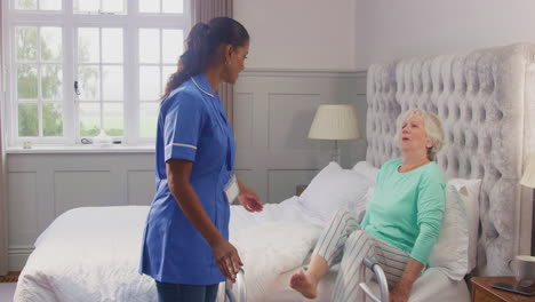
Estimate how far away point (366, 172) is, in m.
4.465
